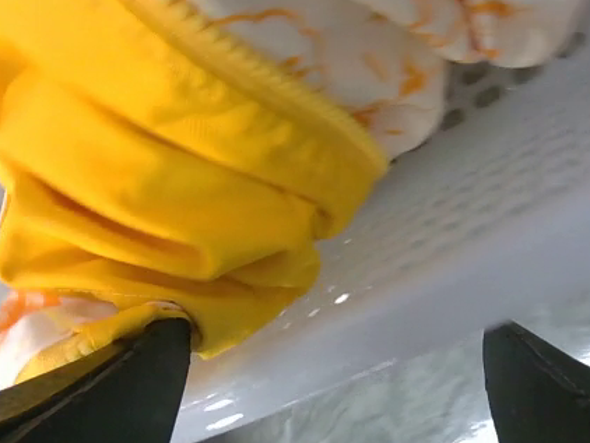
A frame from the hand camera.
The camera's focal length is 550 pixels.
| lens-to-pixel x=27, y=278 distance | 5.0 inches. |
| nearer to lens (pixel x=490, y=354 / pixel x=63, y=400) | Pixel x=63, y=400. |
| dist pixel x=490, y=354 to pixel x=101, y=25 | 4.4 inches. |
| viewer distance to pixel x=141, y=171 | 4.4 inches. |
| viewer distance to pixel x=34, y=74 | 4.6 inches. |
